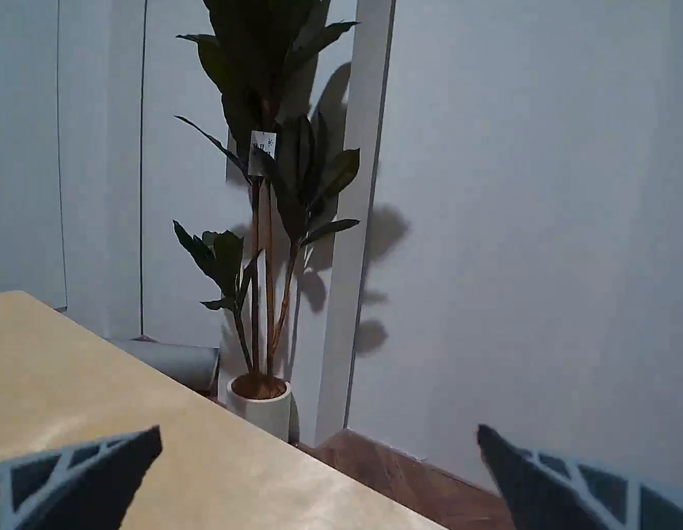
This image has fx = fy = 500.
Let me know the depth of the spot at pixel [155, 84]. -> 2.240m
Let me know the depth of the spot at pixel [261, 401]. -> 1.553m
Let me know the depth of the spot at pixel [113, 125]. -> 2.203m
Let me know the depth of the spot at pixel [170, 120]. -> 2.213m
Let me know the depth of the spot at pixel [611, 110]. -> 1.252m
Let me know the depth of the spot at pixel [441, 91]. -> 1.507m
